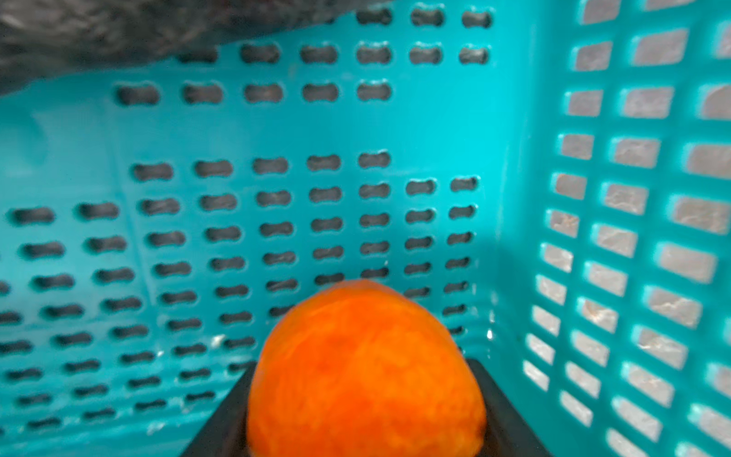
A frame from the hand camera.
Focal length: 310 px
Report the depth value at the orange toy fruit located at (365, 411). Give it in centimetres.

6.2 cm

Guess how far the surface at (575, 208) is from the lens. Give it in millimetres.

88 mm

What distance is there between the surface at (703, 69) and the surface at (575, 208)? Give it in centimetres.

3.8 cm

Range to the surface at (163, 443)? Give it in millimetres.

106 mm

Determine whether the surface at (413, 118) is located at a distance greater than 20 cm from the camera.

no

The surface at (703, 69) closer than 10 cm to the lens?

yes

